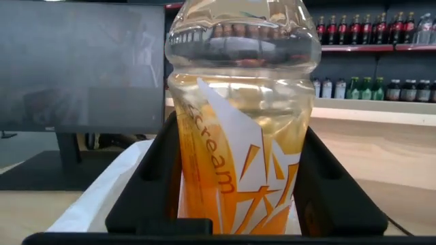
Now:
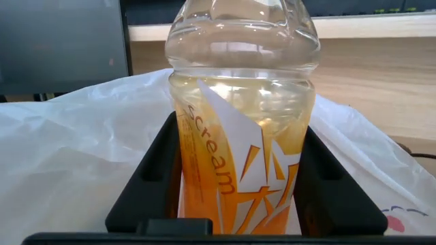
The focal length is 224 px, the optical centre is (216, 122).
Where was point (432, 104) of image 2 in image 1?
[353, 155]
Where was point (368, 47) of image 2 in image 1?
[312, 118]
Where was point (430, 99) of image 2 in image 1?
[352, 151]
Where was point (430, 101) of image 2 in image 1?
[352, 153]
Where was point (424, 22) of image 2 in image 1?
[325, 111]
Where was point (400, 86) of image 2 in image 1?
[333, 142]
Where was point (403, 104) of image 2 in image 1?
[337, 154]
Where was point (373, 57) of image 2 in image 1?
[315, 124]
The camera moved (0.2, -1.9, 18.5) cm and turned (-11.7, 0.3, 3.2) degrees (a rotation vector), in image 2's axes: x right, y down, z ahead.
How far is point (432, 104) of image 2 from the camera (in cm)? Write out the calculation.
Match in image 1: (353, 155)
Lens distortion: small
Corrected for the turn = (353, 155) rotated by (11.7, -0.3, -3.2) degrees = (351, 101)
Shift in x = 351 - 432 = -81 px
Pixels from centre = 351 - 216 = 135 px
Depth = (focal length · move right - pixels from centre · move ahead) / shift = (224 · 0.2 - 135 · 18.5) / (-81) = (44.8 - 2497.5) / (-81) = -2452.7 / (-81) = 30.3 cm
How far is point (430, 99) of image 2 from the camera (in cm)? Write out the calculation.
Match in image 1: (352, 151)
Lens distortion: small
Corrected for the turn = (352, 151) rotated by (11.7, -0.3, -3.2) degrees = (350, 98)
Shift in x = 350 - 430 = -80 px
Pixels from centre = 350 - 216 = 134 px
Depth = (focal length · move right - pixels from centre · move ahead) / shift = (224 · 0.2 - 134 · 18.5) / (-80) = (44.8 - 2479) / (-80) = -2434.2 / (-80) = 30.4 cm
